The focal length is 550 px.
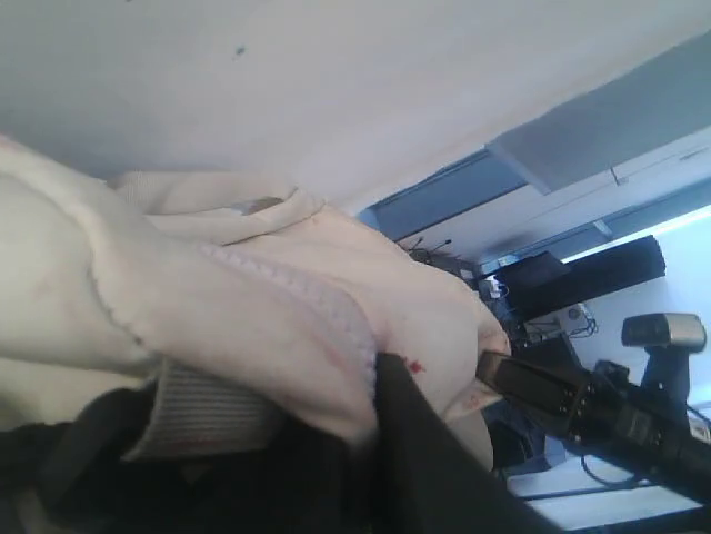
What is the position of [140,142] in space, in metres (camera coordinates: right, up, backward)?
(-0.196, 0.091, -0.503)

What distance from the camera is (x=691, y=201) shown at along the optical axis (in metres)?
3.407

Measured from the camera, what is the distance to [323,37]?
439 mm

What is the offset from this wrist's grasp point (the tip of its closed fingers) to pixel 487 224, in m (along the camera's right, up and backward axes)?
(0.637, 0.118, -2.521)

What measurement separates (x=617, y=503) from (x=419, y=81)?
2.175 m

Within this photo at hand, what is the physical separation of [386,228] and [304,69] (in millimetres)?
2018

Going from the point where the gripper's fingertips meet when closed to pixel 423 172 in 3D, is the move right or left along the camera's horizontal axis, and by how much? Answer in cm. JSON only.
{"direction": "right", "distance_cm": 9.8}

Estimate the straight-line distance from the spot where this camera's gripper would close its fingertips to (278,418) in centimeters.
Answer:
2.9

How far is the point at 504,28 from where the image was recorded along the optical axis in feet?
1.621

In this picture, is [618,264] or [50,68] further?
[618,264]

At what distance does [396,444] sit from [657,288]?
13.243 ft

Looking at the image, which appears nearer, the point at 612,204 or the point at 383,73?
the point at 383,73

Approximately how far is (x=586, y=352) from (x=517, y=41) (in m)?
3.645

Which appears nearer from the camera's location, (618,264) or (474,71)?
(474,71)

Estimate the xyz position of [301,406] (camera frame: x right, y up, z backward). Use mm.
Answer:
(-9, -26, -88)

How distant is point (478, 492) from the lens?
0.069 metres

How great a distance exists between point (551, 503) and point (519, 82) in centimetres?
220.6

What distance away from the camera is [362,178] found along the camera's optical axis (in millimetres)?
743

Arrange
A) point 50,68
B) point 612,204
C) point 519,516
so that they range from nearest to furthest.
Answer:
point 519,516, point 50,68, point 612,204

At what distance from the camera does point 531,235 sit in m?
3.146

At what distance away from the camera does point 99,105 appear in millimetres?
439

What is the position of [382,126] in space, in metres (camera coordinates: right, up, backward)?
(0.031, 0.130, -0.616)

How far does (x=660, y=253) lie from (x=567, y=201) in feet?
4.046

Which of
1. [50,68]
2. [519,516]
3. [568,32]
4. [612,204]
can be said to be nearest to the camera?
[519,516]

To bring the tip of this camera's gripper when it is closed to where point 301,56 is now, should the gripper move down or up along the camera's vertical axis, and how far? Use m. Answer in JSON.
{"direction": "up", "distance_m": 0.186}

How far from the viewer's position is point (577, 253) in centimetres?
357.2

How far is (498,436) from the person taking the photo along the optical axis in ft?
8.829
